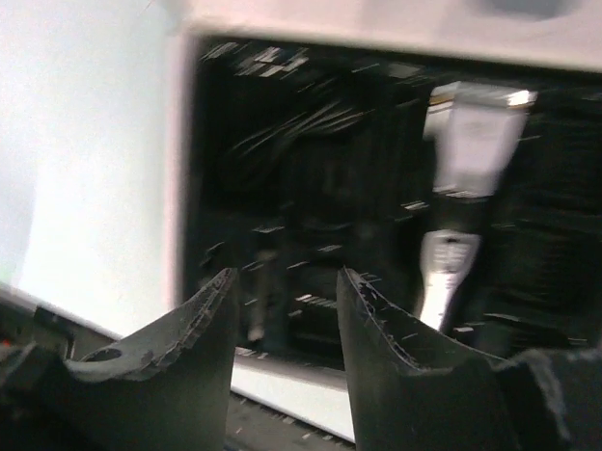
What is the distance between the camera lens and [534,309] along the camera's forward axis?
0.248m

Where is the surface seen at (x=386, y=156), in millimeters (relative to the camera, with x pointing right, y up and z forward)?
(48, 39, 238)

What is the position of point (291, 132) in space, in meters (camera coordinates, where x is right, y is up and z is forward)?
(-0.006, 0.055, 0.247)

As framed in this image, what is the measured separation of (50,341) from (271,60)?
0.324 metres

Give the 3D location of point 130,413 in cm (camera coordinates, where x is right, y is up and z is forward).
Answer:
(-2.2, -2.4, 5.2)

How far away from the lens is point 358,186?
246 millimetres

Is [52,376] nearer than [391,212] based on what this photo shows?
Yes

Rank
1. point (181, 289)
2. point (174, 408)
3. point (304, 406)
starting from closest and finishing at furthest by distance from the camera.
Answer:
1. point (174, 408)
2. point (181, 289)
3. point (304, 406)

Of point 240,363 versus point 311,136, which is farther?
point 240,363

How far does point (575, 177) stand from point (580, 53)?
0.062 m

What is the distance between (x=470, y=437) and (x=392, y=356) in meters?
0.025

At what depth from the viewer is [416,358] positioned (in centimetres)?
7.2

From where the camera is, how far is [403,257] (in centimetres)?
25.5

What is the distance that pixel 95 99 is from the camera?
1.002 feet

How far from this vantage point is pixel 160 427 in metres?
0.061

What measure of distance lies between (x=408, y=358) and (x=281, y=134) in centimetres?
19.4

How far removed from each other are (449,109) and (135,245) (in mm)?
254

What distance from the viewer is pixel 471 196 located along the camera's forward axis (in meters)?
0.237

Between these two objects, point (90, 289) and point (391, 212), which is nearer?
point (391, 212)

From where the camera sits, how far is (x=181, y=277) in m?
0.276

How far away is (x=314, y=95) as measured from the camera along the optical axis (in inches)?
9.37

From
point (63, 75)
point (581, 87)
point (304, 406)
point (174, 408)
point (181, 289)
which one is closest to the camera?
point (174, 408)

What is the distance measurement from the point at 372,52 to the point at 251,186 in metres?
0.102
